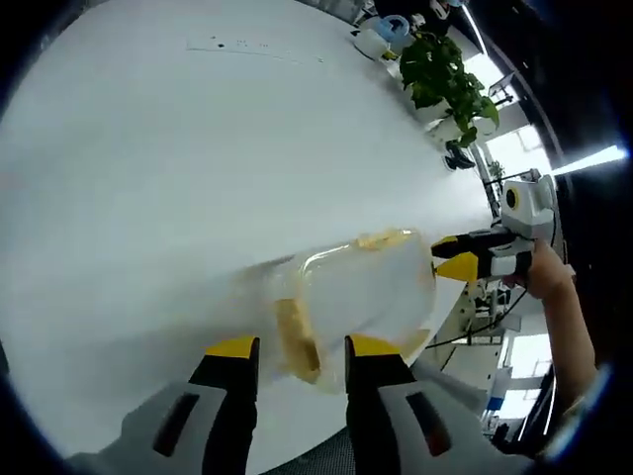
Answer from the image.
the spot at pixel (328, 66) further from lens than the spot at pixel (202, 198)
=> yes
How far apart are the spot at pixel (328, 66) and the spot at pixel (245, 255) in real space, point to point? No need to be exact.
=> approx. 40 cm
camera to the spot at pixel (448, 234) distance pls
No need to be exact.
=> approx. 43 cm
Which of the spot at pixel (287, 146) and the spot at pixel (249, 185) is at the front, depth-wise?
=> the spot at pixel (249, 185)
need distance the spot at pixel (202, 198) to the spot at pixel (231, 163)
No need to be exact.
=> approx. 5 cm
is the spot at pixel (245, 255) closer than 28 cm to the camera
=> yes
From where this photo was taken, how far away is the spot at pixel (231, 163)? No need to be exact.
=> approx. 19 cm
